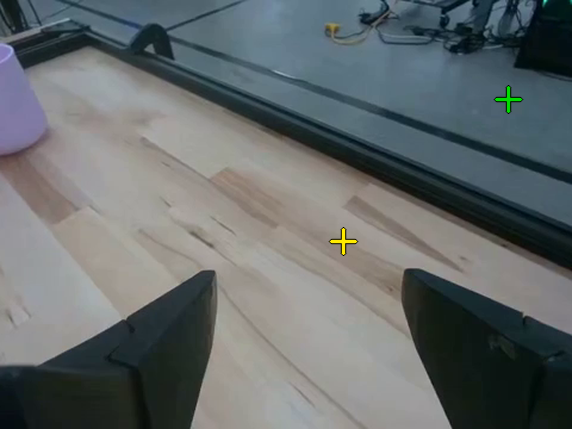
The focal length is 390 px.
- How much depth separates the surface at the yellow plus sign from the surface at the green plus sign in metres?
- 1.78 meters
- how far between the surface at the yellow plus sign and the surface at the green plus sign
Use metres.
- 2.21 meters
